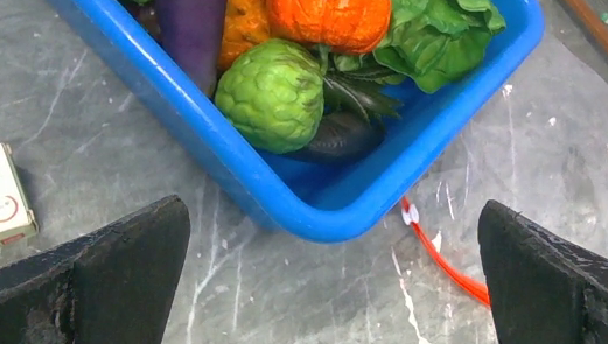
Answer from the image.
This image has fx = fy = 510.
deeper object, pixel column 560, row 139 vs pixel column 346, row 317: pixel column 560, row 139
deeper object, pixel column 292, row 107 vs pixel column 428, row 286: pixel column 428, row 286
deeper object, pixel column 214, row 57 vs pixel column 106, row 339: pixel column 214, row 57
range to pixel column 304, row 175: 0.42 meters
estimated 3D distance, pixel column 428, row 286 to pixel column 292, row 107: 0.21 meters
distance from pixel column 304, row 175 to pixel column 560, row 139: 0.31 meters
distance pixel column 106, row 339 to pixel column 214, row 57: 0.24 meters
